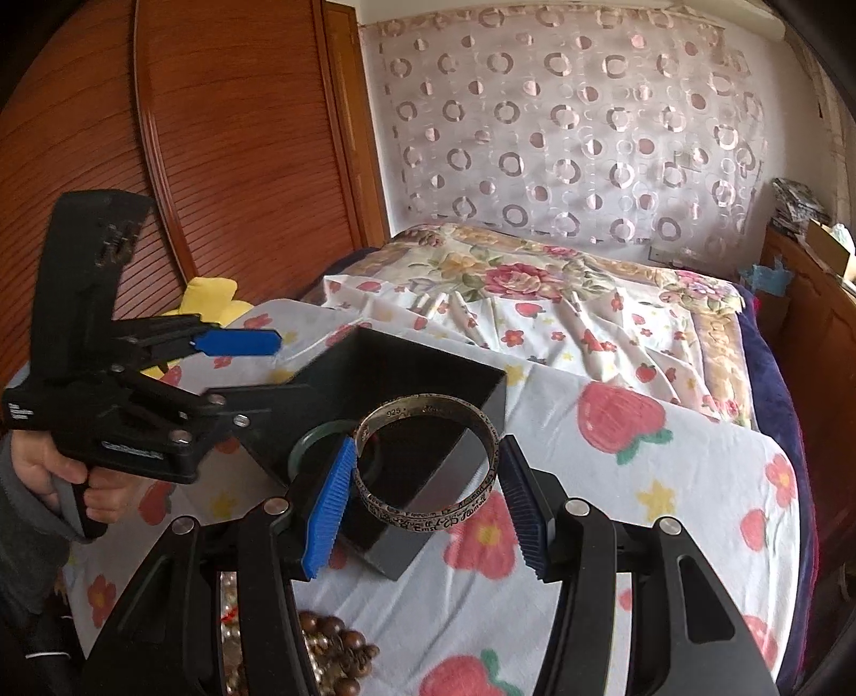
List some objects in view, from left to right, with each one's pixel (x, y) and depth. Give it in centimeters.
black open box: [387, 355]; 24.2 cm
floral blanket: [665, 334]; 68.5 cm

